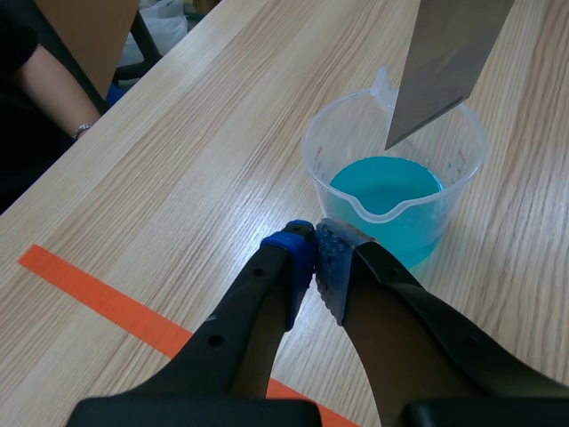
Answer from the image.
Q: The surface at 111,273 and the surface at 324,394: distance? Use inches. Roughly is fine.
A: Around 7 inches.
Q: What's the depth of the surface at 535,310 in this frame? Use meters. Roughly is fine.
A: 0.21 meters or so.
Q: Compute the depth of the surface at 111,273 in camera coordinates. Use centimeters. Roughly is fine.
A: Around 27 centimeters.
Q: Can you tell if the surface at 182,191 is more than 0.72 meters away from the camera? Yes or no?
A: no
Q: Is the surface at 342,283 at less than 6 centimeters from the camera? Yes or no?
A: no
